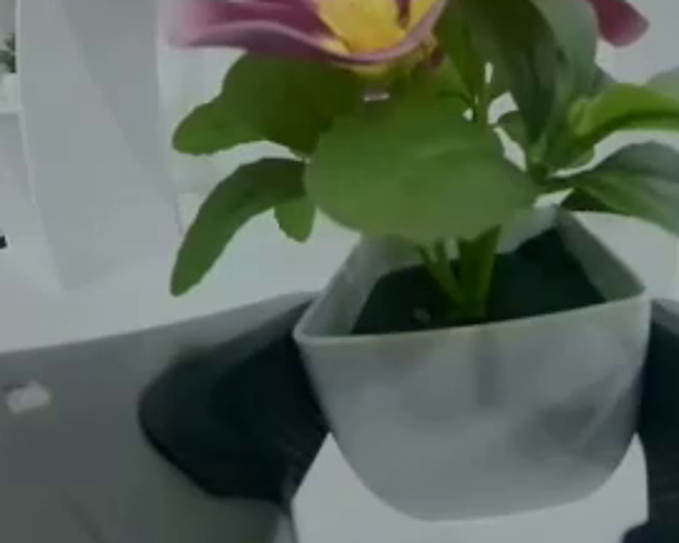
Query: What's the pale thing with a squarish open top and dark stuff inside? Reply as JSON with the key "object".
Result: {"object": "plant pot"}
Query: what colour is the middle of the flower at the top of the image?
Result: The middle of the flower is yellow.
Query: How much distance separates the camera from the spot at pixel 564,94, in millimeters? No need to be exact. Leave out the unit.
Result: 57
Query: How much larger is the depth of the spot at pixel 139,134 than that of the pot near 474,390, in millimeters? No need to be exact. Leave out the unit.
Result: 533
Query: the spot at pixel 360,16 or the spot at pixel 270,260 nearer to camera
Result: spot at pixel 360,16
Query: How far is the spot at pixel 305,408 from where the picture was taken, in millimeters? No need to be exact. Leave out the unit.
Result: 88
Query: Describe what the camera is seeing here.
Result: A pale, square-rimmed pot holding a leafy flowering plant fills the right and middle of the view, with dark gripper pads on either side of it. The surroundings are mostly white and grey and look washed out. The image is fairly blurry.
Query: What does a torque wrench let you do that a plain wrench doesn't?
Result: It lets you tighten a fastener to a specific set torque.
